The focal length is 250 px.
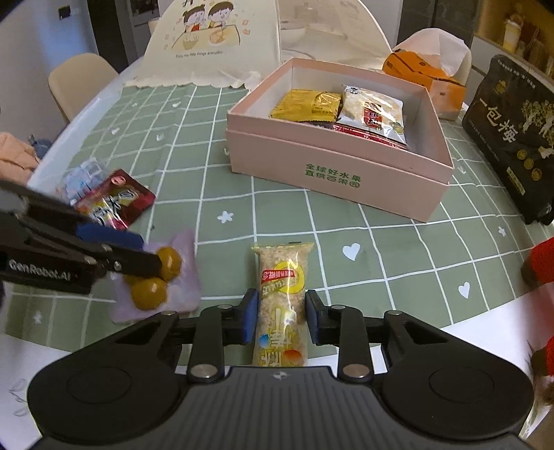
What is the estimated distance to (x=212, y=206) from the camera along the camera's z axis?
0.23 m

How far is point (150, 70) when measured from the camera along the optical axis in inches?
17.23

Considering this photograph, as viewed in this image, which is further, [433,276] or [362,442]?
[433,276]

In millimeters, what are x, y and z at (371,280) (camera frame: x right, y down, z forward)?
(69, 35, 185)

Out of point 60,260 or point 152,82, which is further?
point 152,82

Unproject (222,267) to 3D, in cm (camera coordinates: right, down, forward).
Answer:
(-4.4, 2.6, 19.2)

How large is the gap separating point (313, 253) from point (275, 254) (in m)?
0.06

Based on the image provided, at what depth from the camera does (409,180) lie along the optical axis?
190mm

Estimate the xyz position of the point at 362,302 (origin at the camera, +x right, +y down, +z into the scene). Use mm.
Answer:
(59, 49, 175)

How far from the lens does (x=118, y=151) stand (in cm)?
29.2

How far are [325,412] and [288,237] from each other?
0.555ft

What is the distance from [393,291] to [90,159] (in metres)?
0.39

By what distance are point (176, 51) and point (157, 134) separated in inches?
10.62

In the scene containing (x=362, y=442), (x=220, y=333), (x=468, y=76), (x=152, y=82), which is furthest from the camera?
(x=468, y=76)

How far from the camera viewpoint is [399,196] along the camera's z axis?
0.21 meters

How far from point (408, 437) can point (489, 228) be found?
275mm

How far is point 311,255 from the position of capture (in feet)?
0.65

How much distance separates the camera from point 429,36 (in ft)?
0.93

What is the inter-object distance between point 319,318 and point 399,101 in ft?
1.03

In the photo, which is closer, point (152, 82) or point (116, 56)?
point (152, 82)

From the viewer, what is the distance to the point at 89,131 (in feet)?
1.13

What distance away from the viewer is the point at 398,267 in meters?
0.19

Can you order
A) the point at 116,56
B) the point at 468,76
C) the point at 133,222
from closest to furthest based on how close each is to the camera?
1. the point at 133,222
2. the point at 468,76
3. the point at 116,56
